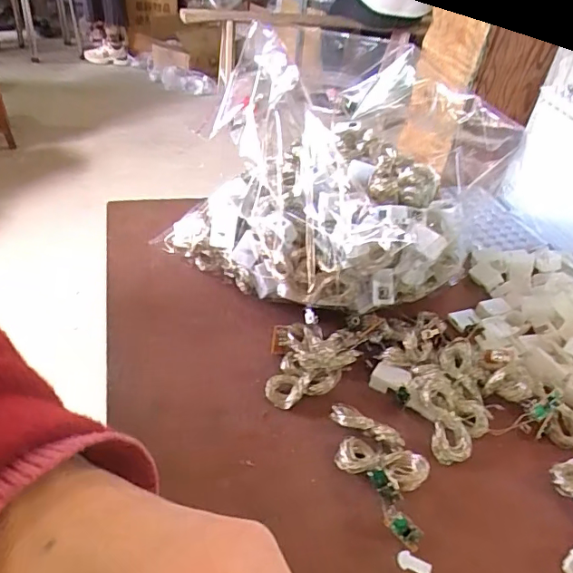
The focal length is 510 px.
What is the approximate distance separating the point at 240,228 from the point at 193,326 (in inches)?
3.46

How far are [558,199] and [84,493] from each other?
1.925 ft

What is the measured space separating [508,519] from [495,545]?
19 millimetres

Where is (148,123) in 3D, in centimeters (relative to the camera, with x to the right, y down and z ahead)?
(-63.6, -74.8, 233.9)

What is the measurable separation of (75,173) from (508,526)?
2.17 m

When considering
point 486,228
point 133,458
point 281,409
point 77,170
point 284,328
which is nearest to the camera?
point 133,458

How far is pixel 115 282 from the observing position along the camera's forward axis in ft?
1.39

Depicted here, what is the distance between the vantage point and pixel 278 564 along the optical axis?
14.7cm

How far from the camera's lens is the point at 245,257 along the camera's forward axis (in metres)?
0.40

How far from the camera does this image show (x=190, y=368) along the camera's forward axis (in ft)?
1.16

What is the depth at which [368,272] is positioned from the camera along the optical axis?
1.143ft

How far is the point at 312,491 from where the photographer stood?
297mm

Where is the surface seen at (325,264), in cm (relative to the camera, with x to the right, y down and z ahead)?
(2.8, -1.6, 36.1)

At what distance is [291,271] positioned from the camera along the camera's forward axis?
0.38 m

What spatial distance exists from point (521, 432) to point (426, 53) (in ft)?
3.60

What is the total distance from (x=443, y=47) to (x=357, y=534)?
3.912 ft

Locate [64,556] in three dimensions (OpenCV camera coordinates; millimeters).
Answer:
(-62, 76, 143)

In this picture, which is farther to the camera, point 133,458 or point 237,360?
point 237,360

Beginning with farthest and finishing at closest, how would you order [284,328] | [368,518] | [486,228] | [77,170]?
[77,170], [486,228], [284,328], [368,518]

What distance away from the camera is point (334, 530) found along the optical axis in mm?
283

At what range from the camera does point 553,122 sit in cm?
55.7

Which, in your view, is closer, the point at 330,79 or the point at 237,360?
the point at 237,360

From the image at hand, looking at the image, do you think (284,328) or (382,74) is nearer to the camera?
(284,328)
